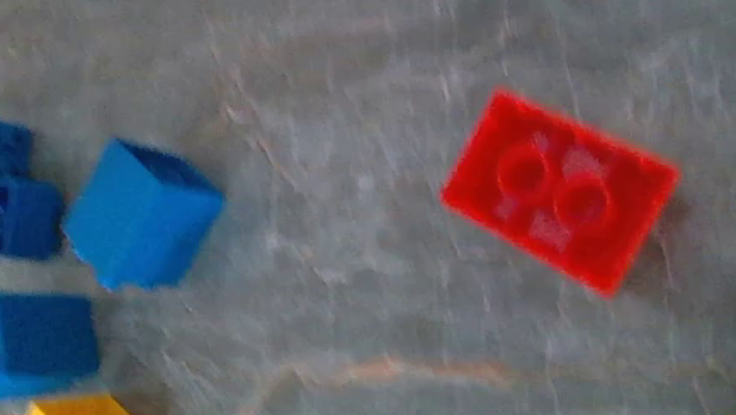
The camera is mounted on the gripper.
> If the blue lego at (145, 213) is dragged toward the red lego at (568, 193), which side of the blue lego at (145, 213) trails, right or left?
left
> Suppose the robot spins its wrist half a turn around the camera's viewing axis. Would the red lego at (568, 193) then appear right or left of the blue lego at (145, 213)?
left
